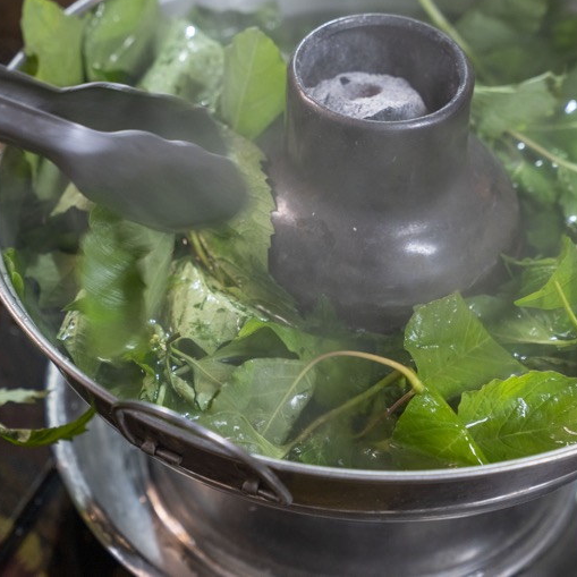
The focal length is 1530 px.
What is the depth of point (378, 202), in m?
0.559
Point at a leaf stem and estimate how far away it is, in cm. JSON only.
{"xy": [345, 407], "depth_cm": 54.7}
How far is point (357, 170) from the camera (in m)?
0.549
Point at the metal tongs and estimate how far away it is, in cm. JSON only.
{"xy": [77, 130], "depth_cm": 53.4}
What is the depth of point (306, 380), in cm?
54.2
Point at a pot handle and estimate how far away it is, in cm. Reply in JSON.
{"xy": [197, 450], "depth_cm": 49.4}
